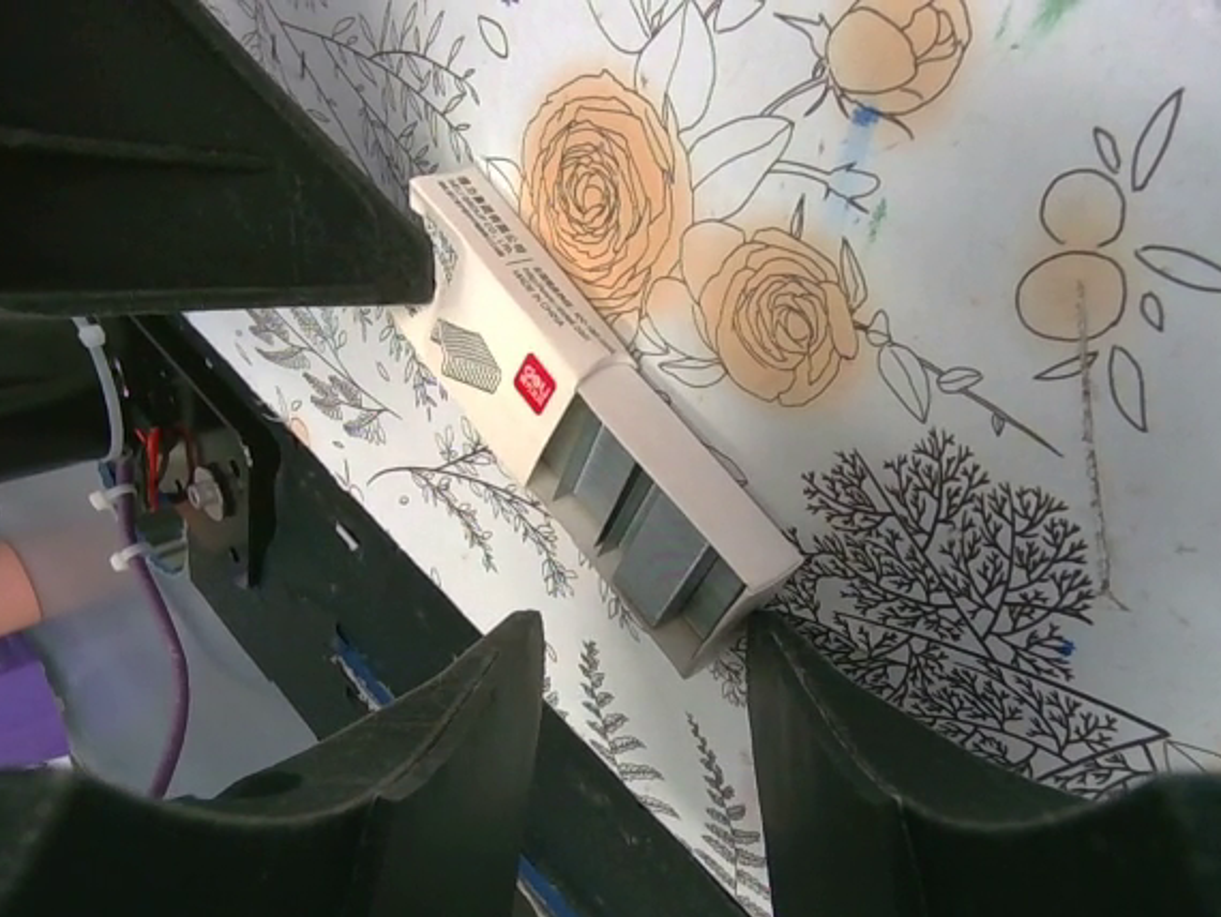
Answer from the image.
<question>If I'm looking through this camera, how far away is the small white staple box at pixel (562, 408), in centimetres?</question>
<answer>14.5 cm.</answer>
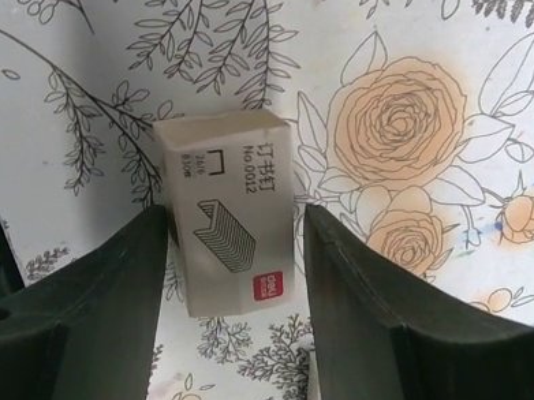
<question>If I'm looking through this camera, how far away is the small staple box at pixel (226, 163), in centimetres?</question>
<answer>13.0 cm.</answer>
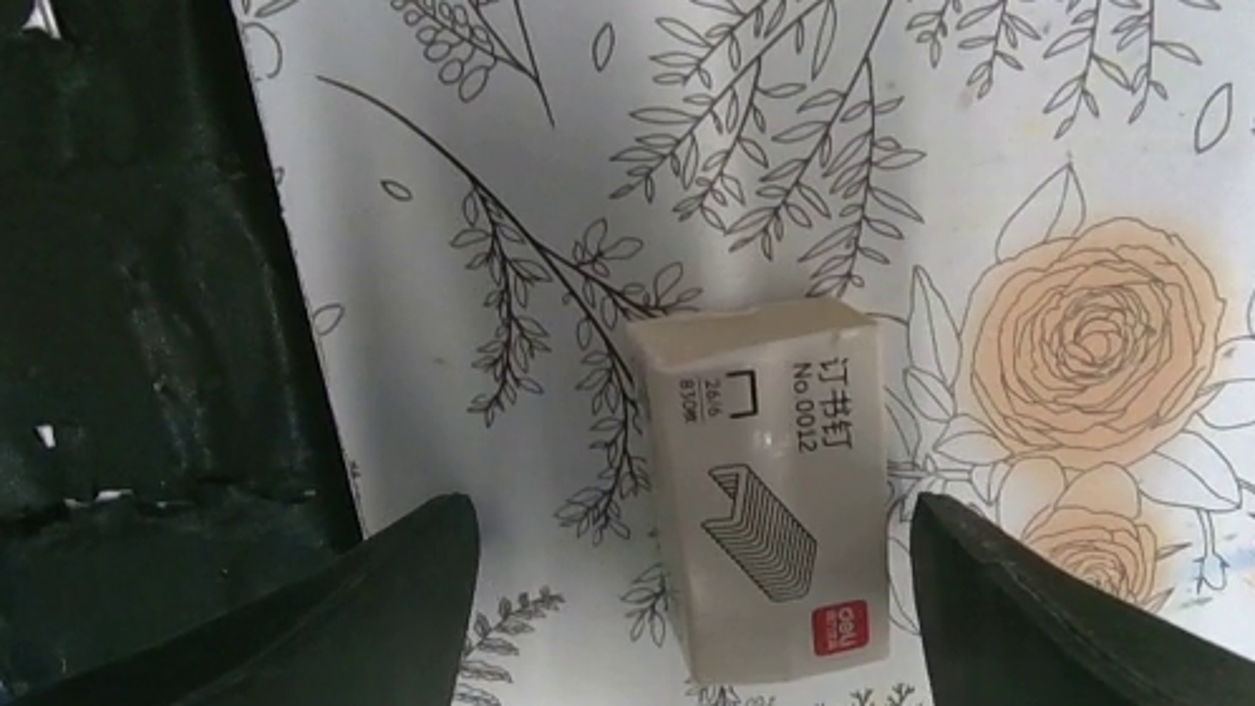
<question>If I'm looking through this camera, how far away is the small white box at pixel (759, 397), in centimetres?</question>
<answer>13.2 cm.</answer>
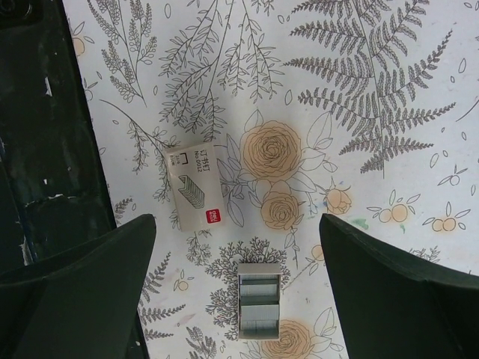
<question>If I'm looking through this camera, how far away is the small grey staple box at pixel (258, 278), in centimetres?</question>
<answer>20.5 cm.</answer>
